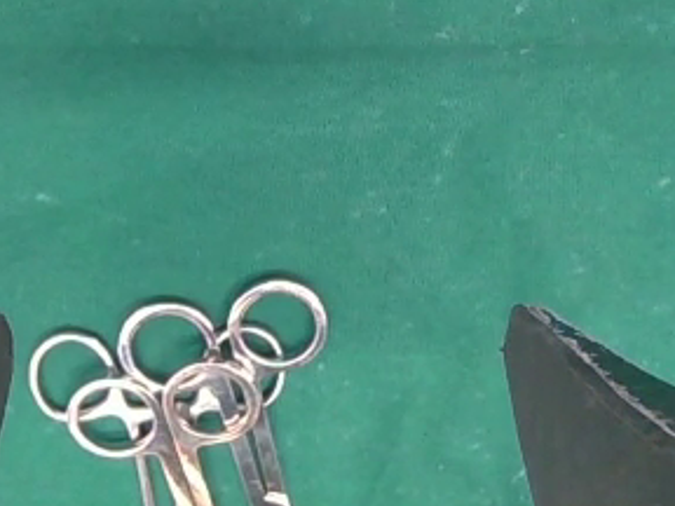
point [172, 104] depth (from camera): 8.7 in.
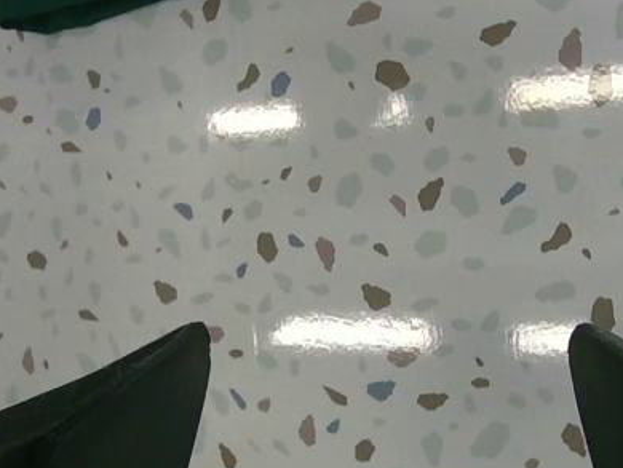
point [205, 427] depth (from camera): 17.1 in.
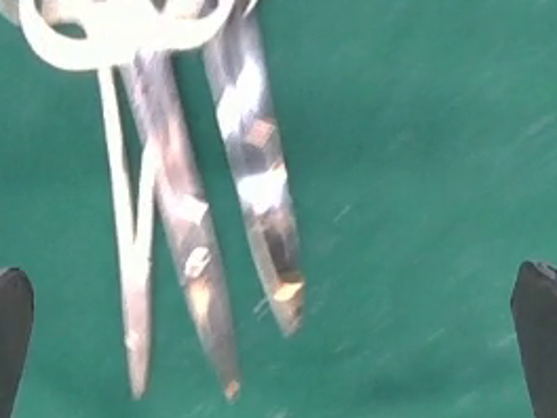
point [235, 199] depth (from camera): 8.9 in.
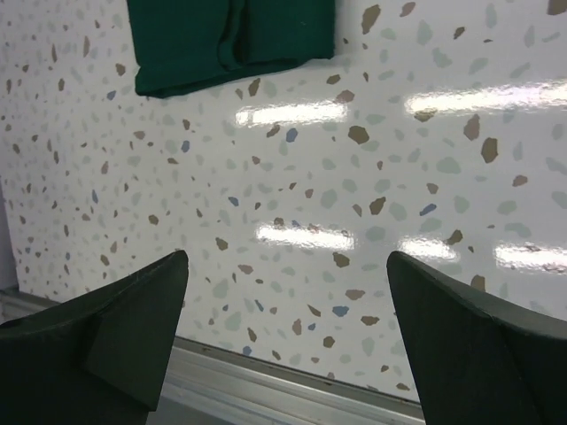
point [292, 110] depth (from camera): 14.1 in.
